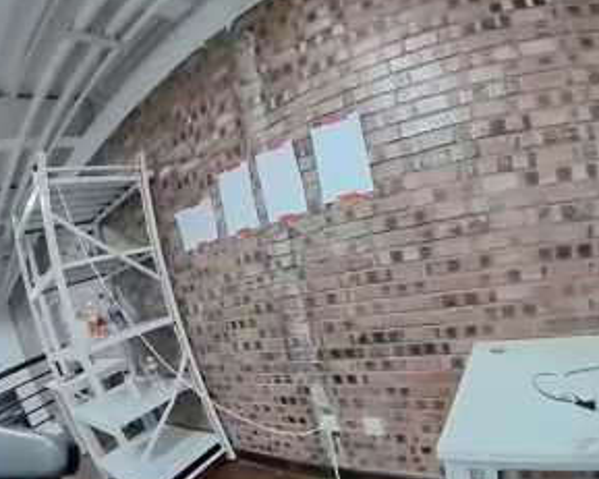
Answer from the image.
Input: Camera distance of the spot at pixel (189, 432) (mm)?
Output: 2057 mm
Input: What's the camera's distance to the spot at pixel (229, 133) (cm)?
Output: 155.5 cm
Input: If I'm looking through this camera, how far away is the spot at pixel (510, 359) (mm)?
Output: 702 mm
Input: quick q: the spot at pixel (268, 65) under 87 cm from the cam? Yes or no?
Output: no
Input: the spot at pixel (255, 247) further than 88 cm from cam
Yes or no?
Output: yes
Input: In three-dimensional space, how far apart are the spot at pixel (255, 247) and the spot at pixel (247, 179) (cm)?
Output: 30.5 cm
